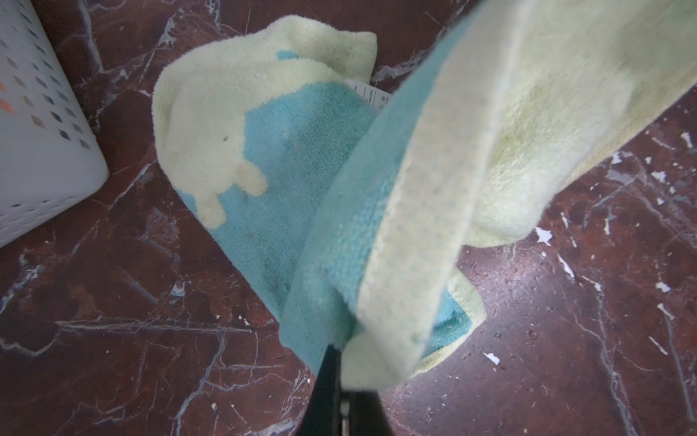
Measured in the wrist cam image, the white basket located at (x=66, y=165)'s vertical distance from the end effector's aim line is 5.0 cm up.
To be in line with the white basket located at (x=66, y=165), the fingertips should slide 15.5 cm to the left.
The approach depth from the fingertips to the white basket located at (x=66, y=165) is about 7.5 cm.
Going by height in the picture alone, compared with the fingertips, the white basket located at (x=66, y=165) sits higher.
